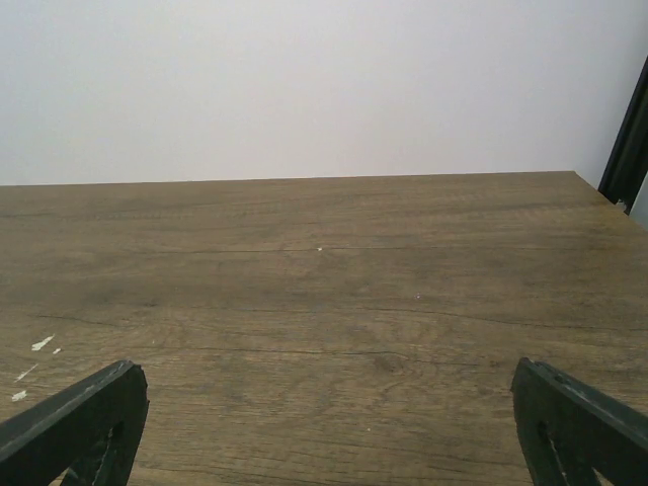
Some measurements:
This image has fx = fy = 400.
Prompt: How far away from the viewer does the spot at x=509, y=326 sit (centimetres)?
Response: ~27.4 cm

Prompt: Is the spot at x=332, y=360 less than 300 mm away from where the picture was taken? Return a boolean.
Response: true

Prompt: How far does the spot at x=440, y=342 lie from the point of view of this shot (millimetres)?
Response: ~264 mm

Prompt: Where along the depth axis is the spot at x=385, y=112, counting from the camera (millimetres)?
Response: ~470 mm

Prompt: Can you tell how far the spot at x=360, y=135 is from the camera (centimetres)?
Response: ~48.6 cm

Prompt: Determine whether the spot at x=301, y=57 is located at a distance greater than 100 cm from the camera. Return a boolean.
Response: false

